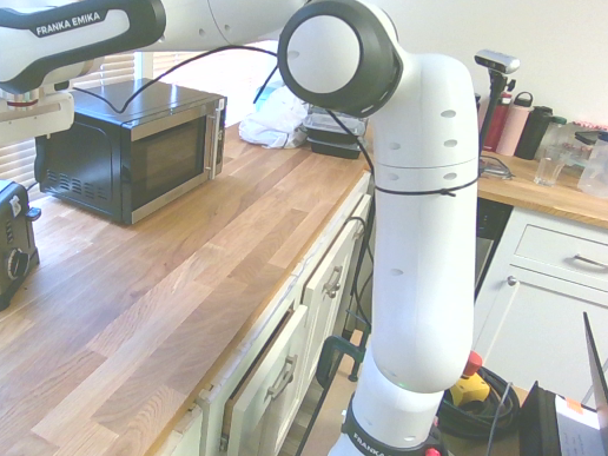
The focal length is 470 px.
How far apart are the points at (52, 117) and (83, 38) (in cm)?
30.3
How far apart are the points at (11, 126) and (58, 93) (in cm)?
9.1
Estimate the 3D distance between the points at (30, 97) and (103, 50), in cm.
24.2
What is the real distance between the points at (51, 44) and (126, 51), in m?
0.08
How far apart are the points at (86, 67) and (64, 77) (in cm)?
3.9
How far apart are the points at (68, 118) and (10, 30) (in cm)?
28.8
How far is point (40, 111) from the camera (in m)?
0.76
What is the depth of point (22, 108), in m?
0.73
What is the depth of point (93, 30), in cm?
50.9
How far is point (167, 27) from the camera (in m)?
0.51
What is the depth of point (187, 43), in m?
0.53
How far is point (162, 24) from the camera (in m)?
0.51
